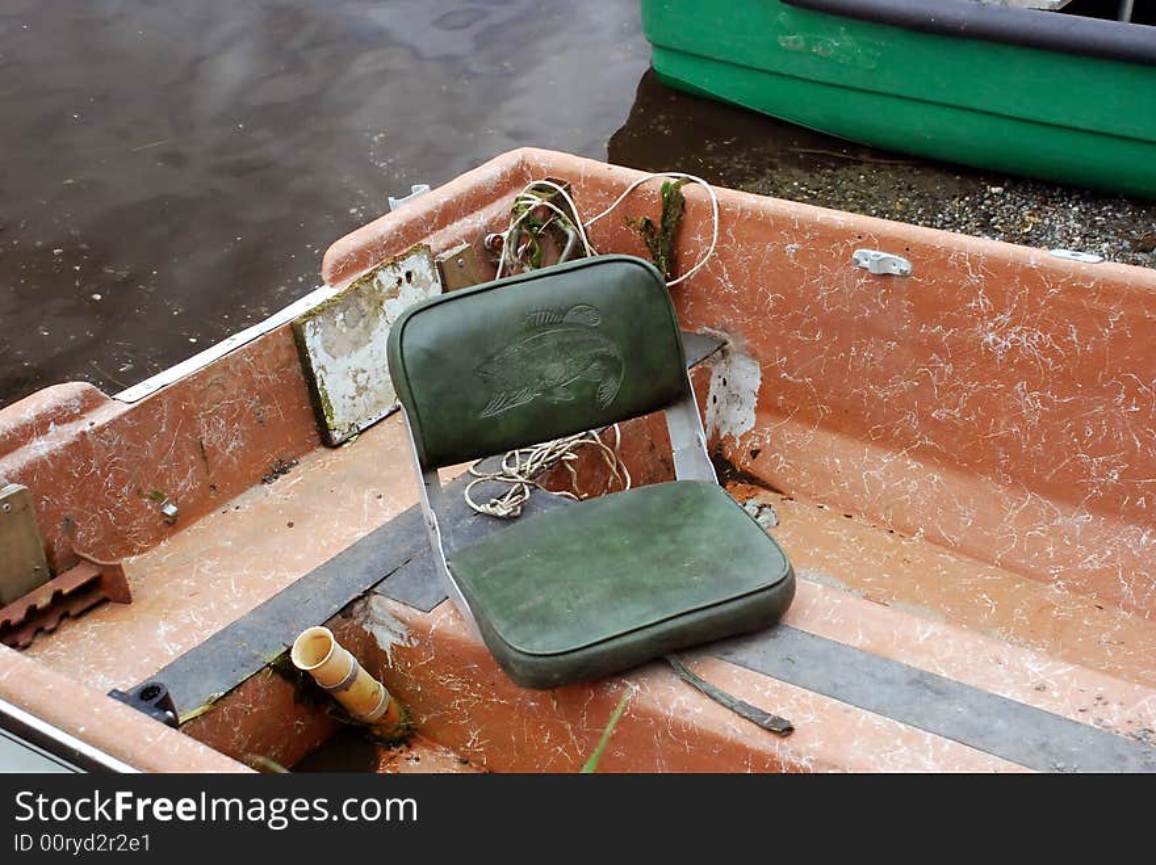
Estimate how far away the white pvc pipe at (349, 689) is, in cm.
210.5
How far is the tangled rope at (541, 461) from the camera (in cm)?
263.9
